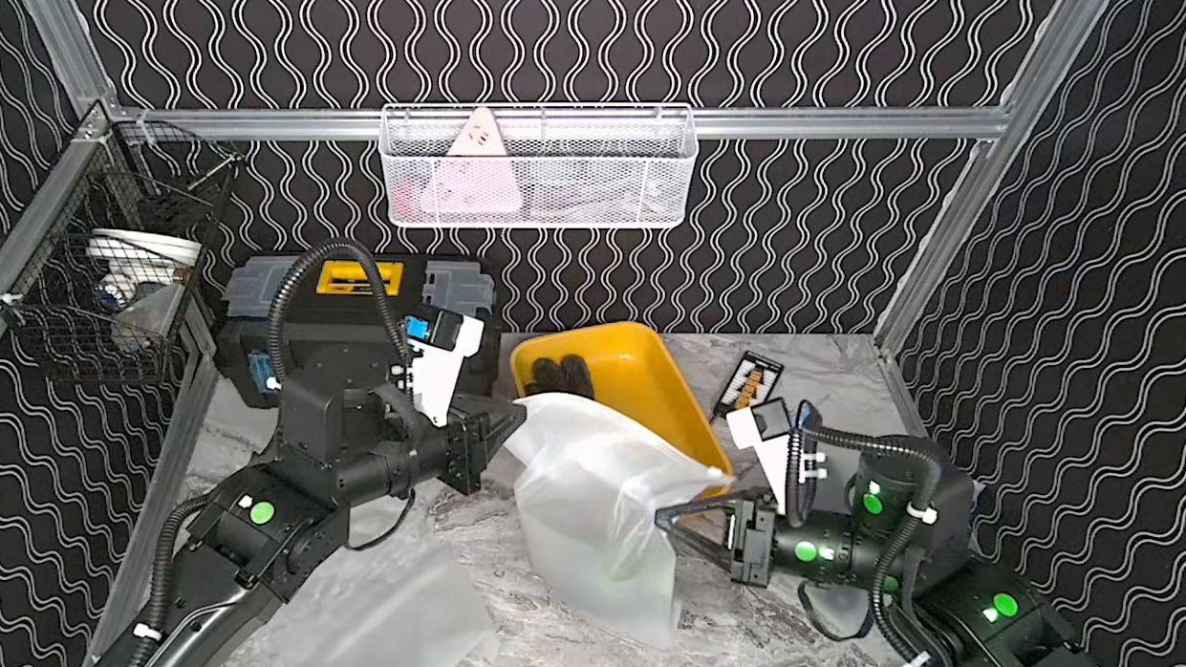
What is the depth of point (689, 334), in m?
1.26
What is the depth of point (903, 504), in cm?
48.2
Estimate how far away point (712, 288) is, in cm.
119.3
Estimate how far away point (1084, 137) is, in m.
0.84
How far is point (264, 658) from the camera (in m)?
0.89
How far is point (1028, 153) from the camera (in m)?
0.94
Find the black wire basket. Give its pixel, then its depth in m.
(111, 273), 0.883 m
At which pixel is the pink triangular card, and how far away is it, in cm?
(475, 176), 88.0 cm
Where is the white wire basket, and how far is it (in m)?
(448, 164), 0.905 m
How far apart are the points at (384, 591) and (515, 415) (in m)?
0.41
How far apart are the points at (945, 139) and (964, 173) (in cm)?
6.8
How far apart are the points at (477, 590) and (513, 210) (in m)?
0.49
